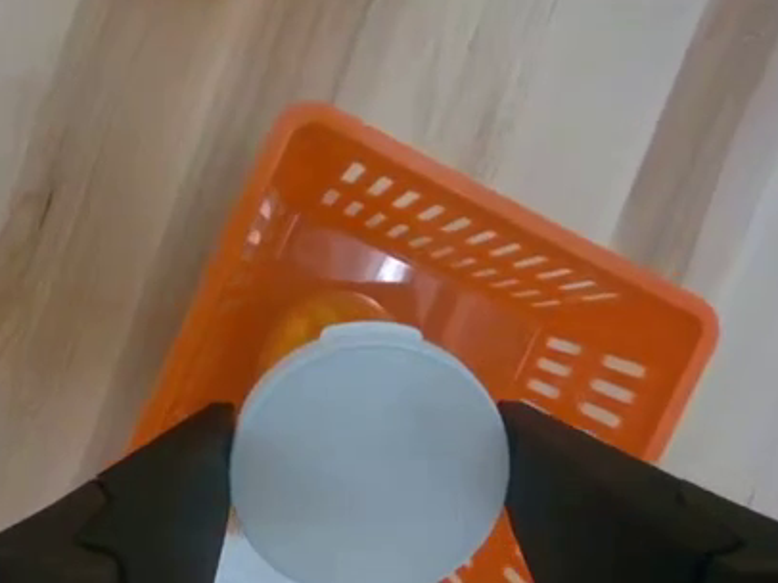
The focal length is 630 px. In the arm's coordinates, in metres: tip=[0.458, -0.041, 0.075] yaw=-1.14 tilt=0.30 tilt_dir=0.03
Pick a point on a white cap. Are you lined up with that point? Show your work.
White cap: pixel (366, 463)
Going straight down, the gripper lands at: (364, 423)
Error right in the image: about -0.002 m
Error up in the image: about -0.004 m
Image right, in the arm's axes = (cos(yaw), sin(yaw)) = (cos(-1.14), sin(-1.14)) = (0.418, -0.909)
Image up, in the arm's axes = (-sin(yaw), cos(yaw)) = (0.909, 0.418)
Move = error right * image right + error up * image up = -0.002 * (0.418, -0.909) + (-0.004) * (0.909, 0.418) = (-0.004, 0.000) m
Goal = tip + move = (0.458, -0.041) + (-0.004, 0.000) = (0.454, -0.041) m
Length of the move = sqrt((-0.004)^2 + 0.000^2) = 0.004 m
Lined up (within 0.02 m)? 0.004 < 0.02, so yes
